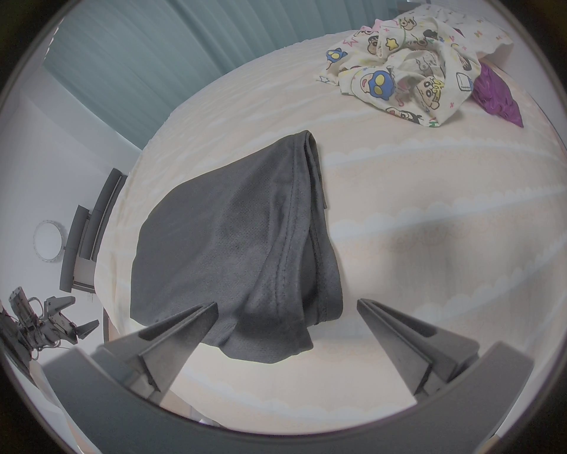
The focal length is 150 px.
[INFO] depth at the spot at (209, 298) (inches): 4.7
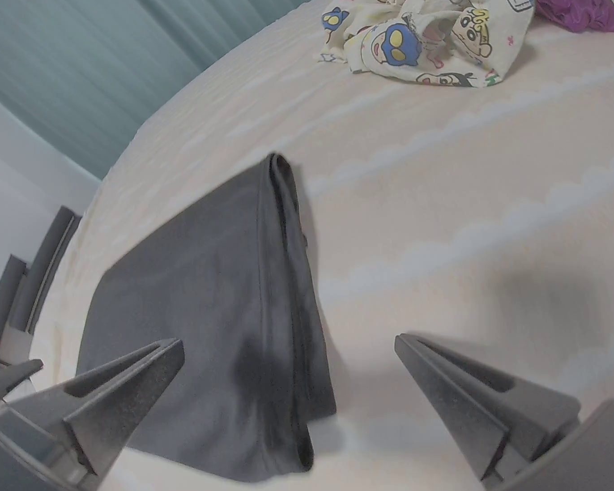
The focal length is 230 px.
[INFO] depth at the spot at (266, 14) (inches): 35.9
